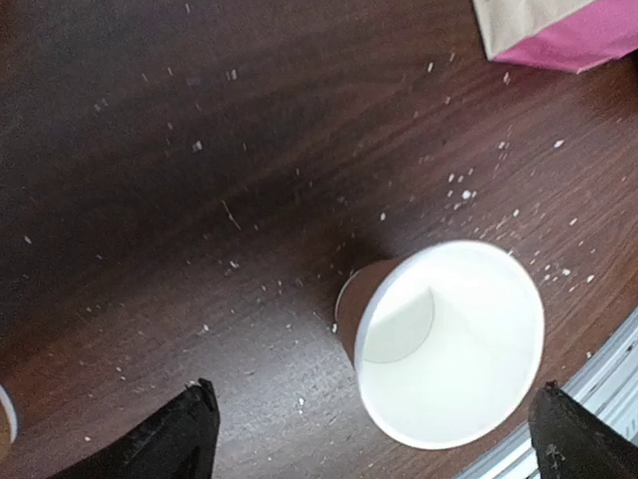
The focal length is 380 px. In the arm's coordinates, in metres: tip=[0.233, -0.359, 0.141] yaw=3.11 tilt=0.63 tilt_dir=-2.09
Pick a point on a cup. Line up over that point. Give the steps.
Cup: pixel (441, 325)
Where the gripper would land: (303, 329)
Gap right in the picture ≈ 0.080 m
Gap up in the picture ≈ 0.001 m
Picture right, in the arm's axes = (cos(yaw), sin(yaw)) = (cos(3.11), sin(3.11)) = (-1.000, 0.032)
Picture up, in the arm's axes = (-sin(yaw), cos(yaw)) = (-0.032, -1.000)
Move = gap right × picture right + gap up × picture up = 0.080 × (-1.000, 0.032) + 0.001 × (-0.032, -1.000) = (-0.080, 0.002) m
Goal = tip + move = (0.233, -0.359) + (-0.080, 0.002) = (0.153, -0.357) m
Distance to move = √((-0.080)² + 0.002²) = 0.080 m
Lined up before the move (within 0.02 m)? 0.080 ≥ 0.02, so no
